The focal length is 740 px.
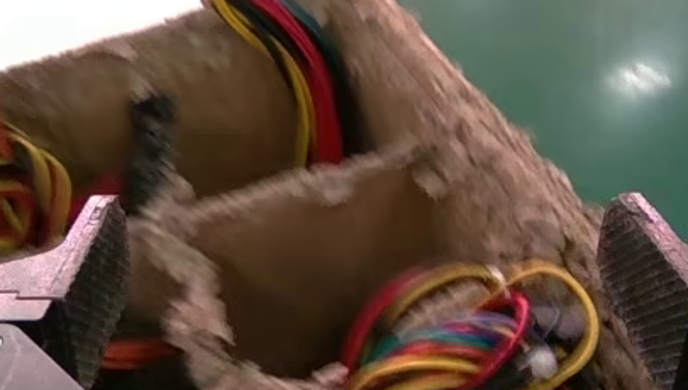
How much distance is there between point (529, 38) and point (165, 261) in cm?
176.0

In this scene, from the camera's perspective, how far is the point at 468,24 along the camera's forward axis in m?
1.928

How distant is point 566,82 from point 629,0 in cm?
37.8

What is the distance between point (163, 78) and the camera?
0.295 m

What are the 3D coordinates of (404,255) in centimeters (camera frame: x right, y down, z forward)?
(2.1, 2.2, 26.8)

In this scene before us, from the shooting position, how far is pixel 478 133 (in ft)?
0.724

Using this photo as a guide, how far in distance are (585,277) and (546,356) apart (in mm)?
23

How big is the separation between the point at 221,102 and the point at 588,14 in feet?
5.835

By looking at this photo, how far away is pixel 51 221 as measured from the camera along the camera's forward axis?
271 millimetres

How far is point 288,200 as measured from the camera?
0.242 m

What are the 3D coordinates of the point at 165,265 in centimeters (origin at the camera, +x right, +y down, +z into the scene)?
(-5.7, 2.2, 23.2)

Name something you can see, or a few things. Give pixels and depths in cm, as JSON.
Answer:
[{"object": "ragged cardboard walls", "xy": [334, 229], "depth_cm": 25.2}]

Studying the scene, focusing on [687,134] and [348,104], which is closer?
[348,104]

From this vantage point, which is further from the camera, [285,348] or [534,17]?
[534,17]

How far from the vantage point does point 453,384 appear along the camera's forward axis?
186 mm

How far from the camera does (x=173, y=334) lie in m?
0.211

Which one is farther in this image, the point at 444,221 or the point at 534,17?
the point at 534,17

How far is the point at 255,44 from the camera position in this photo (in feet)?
0.972
